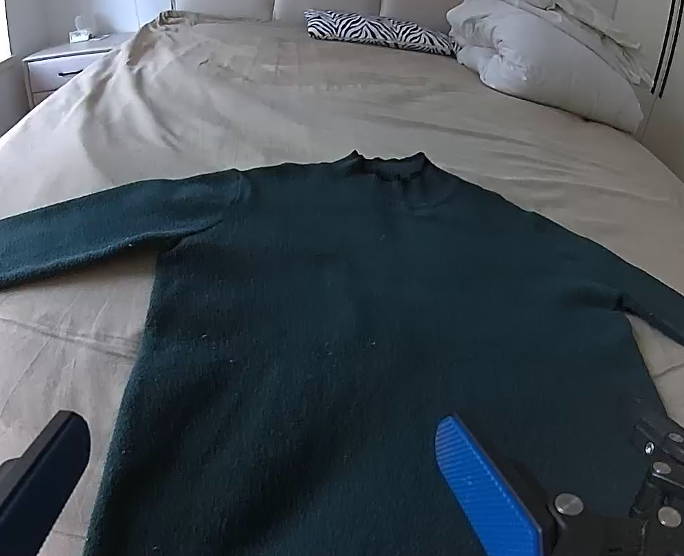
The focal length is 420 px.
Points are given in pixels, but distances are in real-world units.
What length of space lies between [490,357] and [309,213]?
20.1 cm

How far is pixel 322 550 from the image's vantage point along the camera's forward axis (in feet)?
0.563

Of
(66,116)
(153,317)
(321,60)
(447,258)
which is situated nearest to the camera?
(153,317)

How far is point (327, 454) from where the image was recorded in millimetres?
213

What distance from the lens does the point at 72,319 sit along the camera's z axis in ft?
0.794

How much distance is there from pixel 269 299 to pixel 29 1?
1.927 metres

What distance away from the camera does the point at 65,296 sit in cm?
25.5

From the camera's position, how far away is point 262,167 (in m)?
0.435

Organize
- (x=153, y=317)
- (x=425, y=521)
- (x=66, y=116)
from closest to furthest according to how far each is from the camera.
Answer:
(x=425, y=521) → (x=153, y=317) → (x=66, y=116)

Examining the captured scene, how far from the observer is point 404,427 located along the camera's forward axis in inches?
9.21

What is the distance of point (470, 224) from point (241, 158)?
261mm

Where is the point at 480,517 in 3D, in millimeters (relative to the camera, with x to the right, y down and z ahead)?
(38, 59, 89)

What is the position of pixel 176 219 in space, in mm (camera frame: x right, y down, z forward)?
(-145, -53, 345)

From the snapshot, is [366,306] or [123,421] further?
[366,306]

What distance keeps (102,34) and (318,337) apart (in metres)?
1.932

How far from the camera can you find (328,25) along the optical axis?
4.095 ft

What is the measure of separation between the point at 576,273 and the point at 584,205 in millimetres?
221

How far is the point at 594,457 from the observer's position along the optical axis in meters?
0.233

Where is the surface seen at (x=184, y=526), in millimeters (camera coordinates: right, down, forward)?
(-71, 121, 166)

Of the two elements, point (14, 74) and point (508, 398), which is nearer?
point (508, 398)

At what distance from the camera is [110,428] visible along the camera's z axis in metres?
0.195

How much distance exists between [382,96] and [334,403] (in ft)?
2.244

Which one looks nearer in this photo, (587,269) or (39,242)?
(39,242)
